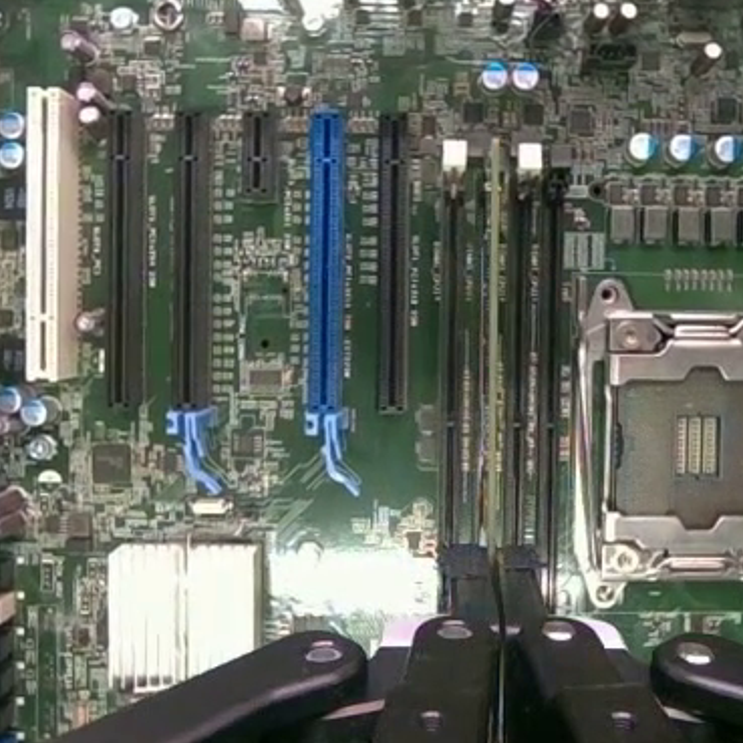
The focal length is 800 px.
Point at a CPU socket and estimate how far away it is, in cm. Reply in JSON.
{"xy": [693, 448], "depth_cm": 25.0}
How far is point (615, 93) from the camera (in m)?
0.25
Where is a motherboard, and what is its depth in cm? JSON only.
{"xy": [349, 290], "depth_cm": 24.8}
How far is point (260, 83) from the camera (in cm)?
24.6
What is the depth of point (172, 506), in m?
0.25
